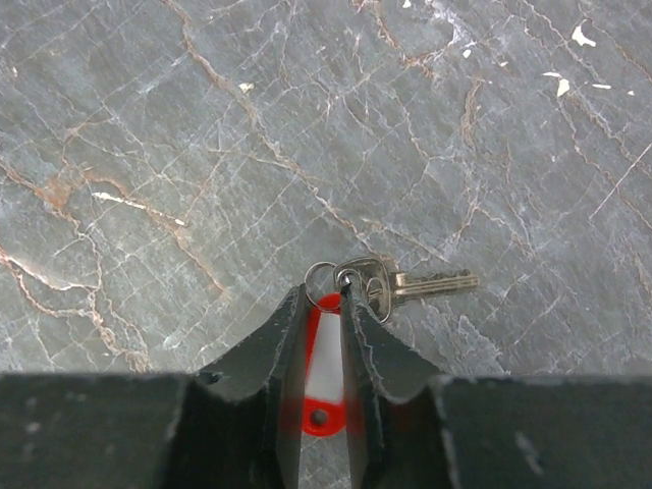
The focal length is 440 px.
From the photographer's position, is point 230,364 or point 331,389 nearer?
point 230,364

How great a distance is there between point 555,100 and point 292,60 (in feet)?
0.351

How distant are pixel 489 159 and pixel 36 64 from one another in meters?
0.172

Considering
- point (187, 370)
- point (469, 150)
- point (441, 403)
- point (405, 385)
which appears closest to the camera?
point (441, 403)

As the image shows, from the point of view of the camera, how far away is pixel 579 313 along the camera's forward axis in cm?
16.6

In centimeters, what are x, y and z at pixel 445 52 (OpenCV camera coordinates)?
(4.8, -7.7, 17.5)

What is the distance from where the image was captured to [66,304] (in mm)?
148

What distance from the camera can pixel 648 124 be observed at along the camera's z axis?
7.10 inches

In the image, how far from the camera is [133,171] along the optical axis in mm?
156

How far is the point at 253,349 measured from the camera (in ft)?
0.297

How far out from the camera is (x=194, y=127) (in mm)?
161

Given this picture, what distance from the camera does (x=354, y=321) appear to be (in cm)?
10.8

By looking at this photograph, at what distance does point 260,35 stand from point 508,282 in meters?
0.133

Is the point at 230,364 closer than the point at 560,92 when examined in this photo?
Yes

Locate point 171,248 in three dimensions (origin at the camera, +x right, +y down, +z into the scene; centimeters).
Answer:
(-5.4, 0.1, 15.4)

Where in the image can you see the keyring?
(320, 274)

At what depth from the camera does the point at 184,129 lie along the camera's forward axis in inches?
6.31

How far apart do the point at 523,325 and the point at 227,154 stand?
0.413ft
